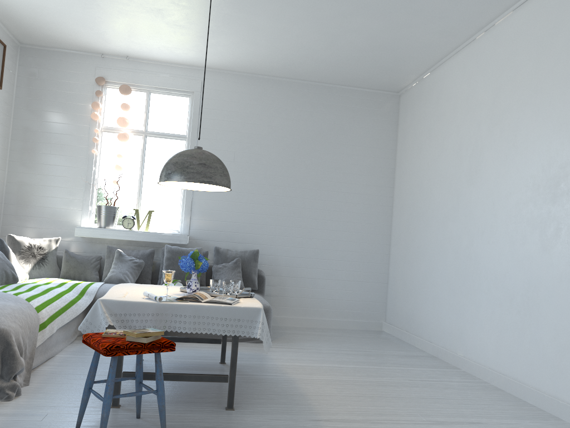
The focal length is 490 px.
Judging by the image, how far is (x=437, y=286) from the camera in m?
5.98

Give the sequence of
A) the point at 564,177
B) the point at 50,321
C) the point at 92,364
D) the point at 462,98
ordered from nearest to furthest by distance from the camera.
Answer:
the point at 92,364 < the point at 564,177 < the point at 50,321 < the point at 462,98

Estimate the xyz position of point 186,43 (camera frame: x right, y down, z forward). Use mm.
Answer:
(-1268, -2317, 6369)

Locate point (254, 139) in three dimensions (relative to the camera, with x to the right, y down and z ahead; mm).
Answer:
(-450, -1236, 7324)

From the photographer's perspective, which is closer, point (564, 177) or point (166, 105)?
point (564, 177)

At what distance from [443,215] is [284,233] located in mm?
2375

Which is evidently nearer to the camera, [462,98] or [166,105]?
[462,98]

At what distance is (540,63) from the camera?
442cm

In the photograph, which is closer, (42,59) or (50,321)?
(50,321)

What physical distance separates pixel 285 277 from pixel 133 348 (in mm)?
4696

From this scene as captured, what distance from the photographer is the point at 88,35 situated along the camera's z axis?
6.37m

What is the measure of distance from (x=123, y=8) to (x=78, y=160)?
91.5 inches

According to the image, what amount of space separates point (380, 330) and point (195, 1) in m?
5.16

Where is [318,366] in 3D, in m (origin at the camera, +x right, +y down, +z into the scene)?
(0.33, 1.42, 4.88)

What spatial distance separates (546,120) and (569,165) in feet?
1.76

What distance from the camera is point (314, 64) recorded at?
677 cm

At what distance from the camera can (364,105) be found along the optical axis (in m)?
7.63

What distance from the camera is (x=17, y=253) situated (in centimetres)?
604

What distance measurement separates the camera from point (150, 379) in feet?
11.0

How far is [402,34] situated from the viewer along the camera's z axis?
18.5 ft

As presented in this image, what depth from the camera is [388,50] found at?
6.12m

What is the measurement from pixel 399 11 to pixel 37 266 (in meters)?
5.17

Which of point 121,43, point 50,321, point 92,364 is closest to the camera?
point 92,364
